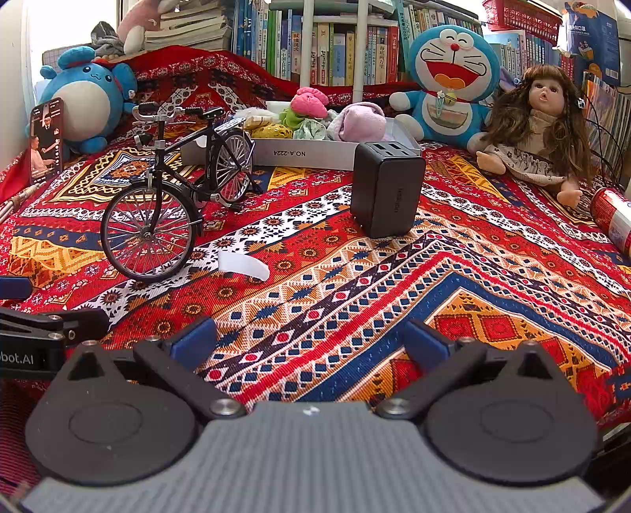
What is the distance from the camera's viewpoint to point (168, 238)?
0.591 ft

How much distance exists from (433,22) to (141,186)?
686mm

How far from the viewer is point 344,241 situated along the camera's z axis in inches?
8.54

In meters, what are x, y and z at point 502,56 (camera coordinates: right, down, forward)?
(0.432, -0.444, 0.450)

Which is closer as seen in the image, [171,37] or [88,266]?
[88,266]

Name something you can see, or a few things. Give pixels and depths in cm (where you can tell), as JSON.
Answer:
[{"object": "red can", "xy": [615, 217]}, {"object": "doll", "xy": [540, 122], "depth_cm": 32.7}, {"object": "patterned cloth", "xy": [394, 307], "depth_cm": 16.7}, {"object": "low white box", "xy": [307, 152], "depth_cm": 32.0}, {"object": "bookshelf", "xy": [335, 43], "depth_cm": 51.2}, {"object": "small white strip", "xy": [244, 268], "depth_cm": 18.0}]

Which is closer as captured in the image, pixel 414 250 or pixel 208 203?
pixel 414 250

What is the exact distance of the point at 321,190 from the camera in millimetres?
288

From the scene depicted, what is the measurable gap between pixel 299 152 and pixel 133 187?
20.4cm

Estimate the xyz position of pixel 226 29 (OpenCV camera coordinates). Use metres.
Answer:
(-0.171, -0.441, 0.443)

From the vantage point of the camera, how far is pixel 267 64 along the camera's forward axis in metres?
0.53

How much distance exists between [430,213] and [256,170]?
196 mm

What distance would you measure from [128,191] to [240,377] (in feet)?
0.43

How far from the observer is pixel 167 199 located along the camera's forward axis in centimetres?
17.2

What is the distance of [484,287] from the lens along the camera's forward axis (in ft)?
0.59

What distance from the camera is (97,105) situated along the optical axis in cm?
41.2

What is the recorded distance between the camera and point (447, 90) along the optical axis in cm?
41.8

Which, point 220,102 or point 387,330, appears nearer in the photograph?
point 387,330
